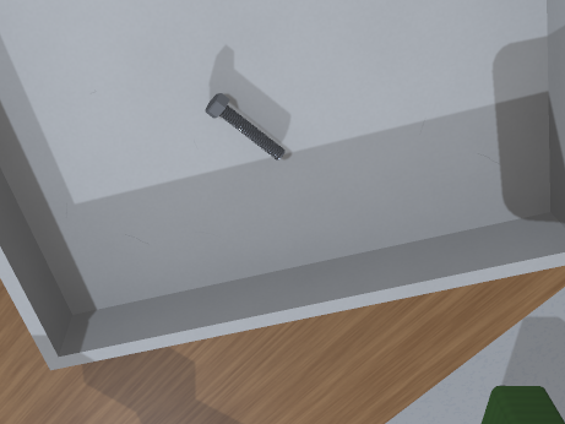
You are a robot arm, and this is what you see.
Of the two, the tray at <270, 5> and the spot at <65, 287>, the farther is the spot at <65, 287>.
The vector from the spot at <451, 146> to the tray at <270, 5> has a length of 5.0 cm.
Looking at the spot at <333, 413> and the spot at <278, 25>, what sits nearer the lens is the spot at <278, 25>.
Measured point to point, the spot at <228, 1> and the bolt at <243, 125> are 2.5 cm apart.
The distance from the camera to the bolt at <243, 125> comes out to 13.0 cm.
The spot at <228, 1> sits 12.1 cm from the camera.
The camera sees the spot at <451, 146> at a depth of 14.0 cm.
